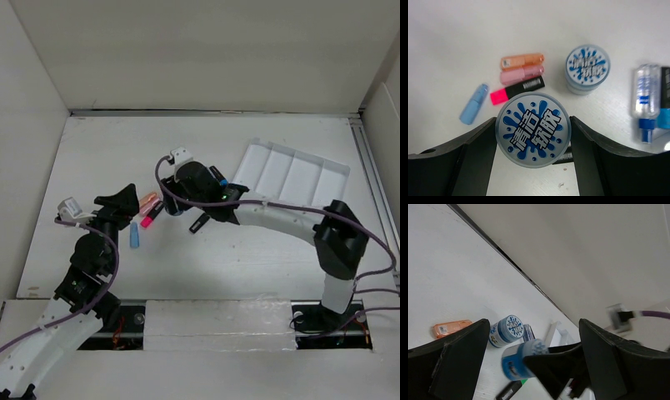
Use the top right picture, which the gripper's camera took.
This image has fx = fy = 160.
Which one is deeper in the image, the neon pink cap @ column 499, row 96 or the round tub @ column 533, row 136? The neon pink cap
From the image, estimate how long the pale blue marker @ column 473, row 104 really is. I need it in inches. 3.4 inches
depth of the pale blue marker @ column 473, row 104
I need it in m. 0.313 metres
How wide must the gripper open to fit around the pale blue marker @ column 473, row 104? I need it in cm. 2.5 centimetres
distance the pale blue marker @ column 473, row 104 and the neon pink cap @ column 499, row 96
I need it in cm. 5.4 centimetres
